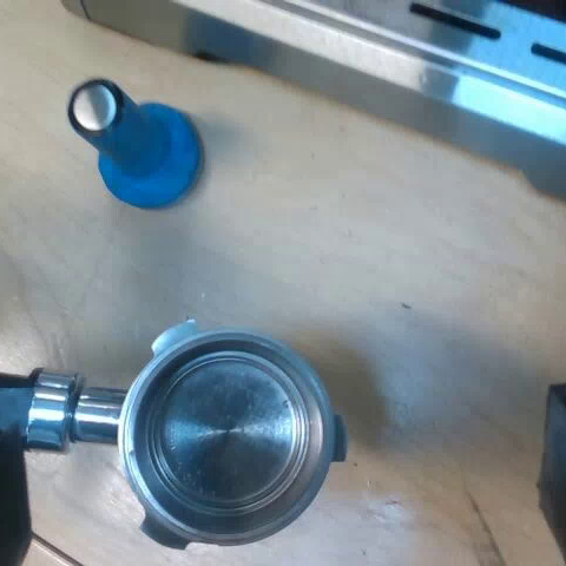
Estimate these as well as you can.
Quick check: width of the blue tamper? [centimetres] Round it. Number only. 5
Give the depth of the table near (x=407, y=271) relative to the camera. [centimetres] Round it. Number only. 32
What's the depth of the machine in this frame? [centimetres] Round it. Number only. 28
